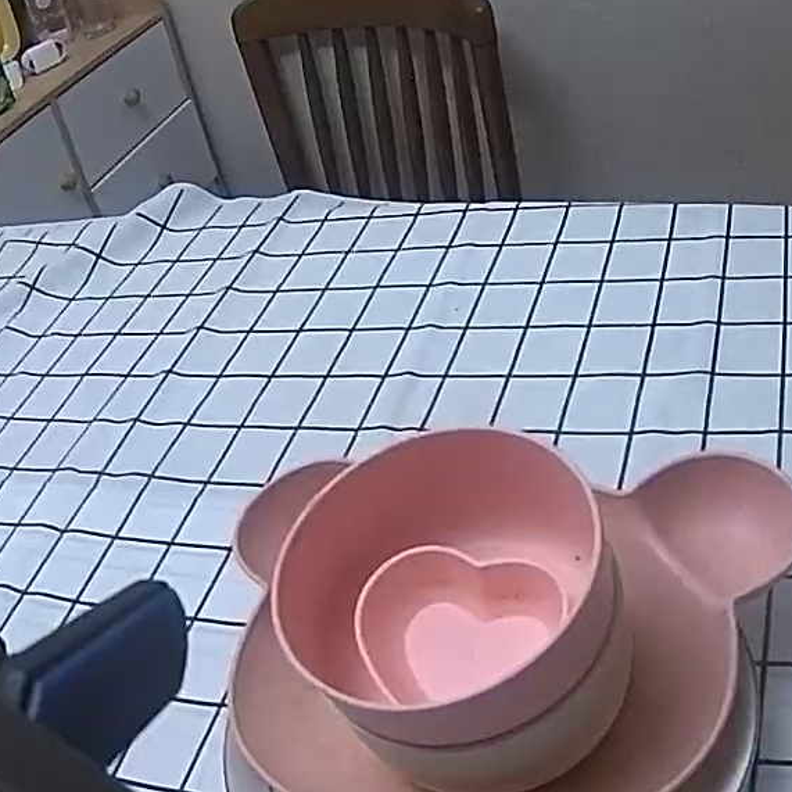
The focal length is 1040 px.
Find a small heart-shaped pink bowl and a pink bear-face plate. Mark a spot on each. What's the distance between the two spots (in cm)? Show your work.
Small heart-shaped pink bowl: at (450, 536), depth ~ 37.6 cm
Pink bear-face plate: at (712, 530), depth ~ 40.7 cm
Gap in the image plane ~ 10.3 cm
Depth gap = 40.7 - 37.6 = 3.1 cm
Distance = sqrt(gap in the image plane**2 + depth gap**2) = sqrt(10.3**2 + 3.1**2) = 10.8 cm
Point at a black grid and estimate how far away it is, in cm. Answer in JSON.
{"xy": [64, 416], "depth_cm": 63.6}
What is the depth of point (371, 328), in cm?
65.9
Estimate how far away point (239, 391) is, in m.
0.63
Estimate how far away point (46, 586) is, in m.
0.51
